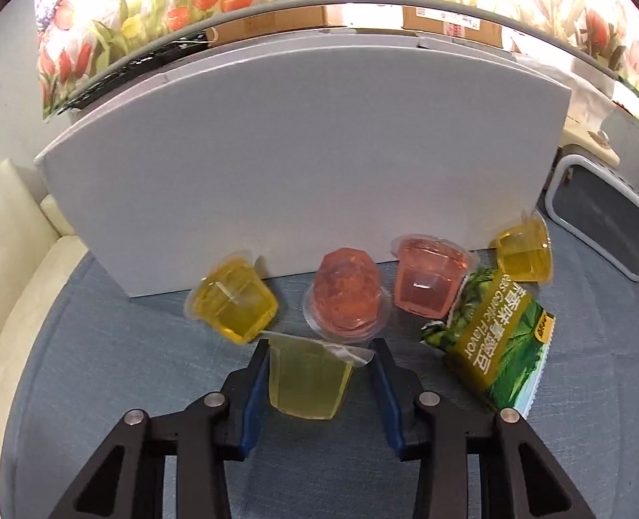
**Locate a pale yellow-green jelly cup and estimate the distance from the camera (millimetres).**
[309, 381], 100 mm

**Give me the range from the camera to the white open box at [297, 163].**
about 109 mm

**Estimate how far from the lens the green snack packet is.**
about 103 mm

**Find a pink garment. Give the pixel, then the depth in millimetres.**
not in frame

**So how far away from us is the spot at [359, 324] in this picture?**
about 136 mm

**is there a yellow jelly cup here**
yes

